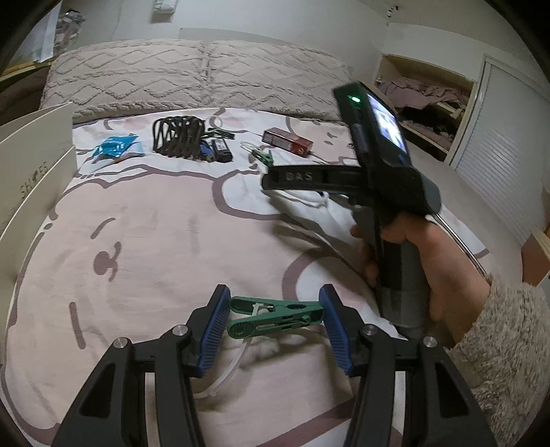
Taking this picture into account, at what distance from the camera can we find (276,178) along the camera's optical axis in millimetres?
165

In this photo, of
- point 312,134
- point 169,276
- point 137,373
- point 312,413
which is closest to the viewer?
point 137,373

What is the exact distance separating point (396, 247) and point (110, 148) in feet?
1.269

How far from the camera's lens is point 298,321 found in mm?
107

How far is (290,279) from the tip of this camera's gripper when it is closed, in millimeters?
28

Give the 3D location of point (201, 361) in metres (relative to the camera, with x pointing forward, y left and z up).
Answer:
(0.065, 0.026, -0.046)

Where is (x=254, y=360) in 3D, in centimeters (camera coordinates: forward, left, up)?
(10.6, 1.0, -7.1)

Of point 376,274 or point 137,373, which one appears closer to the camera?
point 137,373

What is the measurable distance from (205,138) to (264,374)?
0.357 meters

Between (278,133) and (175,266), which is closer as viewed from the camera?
(175,266)

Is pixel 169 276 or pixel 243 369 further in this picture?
pixel 169 276

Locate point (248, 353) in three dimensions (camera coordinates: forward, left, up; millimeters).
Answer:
(108, 14, -68)

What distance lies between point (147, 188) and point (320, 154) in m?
0.327

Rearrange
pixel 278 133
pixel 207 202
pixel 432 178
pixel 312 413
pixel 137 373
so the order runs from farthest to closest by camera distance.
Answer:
1. pixel 432 178
2. pixel 278 133
3. pixel 207 202
4. pixel 312 413
5. pixel 137 373

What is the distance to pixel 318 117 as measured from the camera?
29.01 inches

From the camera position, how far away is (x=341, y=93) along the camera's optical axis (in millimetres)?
138

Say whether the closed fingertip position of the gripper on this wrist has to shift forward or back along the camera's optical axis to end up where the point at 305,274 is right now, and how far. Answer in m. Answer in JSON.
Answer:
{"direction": "forward", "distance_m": 0.030}

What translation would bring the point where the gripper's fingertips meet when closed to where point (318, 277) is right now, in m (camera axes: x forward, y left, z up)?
(0.030, -0.036, 0.003)

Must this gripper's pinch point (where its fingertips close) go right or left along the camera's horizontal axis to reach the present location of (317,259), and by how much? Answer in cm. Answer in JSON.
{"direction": "right", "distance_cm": 3.8}

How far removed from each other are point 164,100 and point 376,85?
4.992 feet

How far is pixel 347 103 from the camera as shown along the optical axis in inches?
5.31

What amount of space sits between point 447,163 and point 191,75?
1344mm

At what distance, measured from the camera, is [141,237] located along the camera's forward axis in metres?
0.154

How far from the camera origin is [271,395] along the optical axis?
9.1 cm

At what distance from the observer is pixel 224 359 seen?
0.103 meters

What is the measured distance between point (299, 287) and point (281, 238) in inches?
2.04

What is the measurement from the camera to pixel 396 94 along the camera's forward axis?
1034mm
